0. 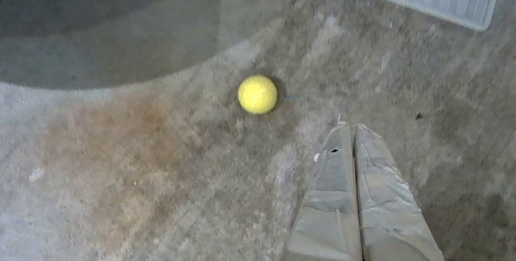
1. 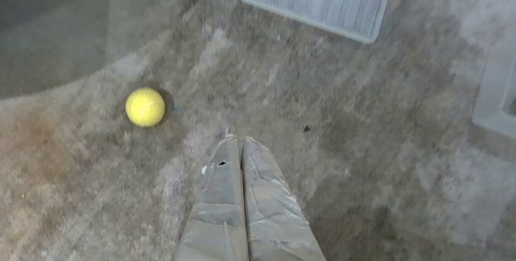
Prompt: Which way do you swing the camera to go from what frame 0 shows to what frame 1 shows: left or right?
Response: Right

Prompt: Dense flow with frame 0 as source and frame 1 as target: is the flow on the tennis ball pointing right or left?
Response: Left

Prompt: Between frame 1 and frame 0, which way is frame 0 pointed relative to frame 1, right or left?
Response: Left

